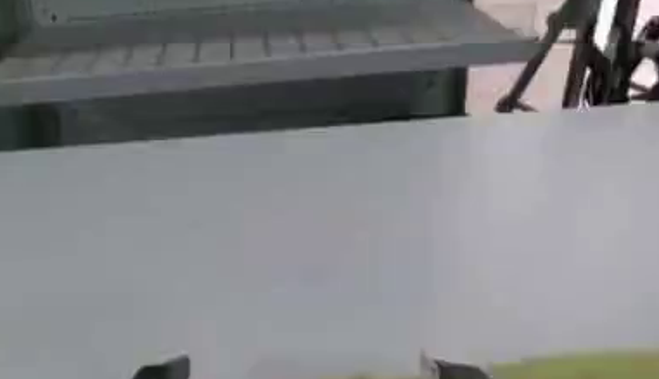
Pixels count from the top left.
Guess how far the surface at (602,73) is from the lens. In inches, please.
around 44.5 in
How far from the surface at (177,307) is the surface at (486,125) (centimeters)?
around 30.9 cm
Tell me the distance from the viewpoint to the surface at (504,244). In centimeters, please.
around 33.2 cm
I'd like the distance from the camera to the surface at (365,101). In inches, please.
around 50.8 in
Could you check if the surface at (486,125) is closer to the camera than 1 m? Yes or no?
yes
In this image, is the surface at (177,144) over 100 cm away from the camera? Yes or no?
no
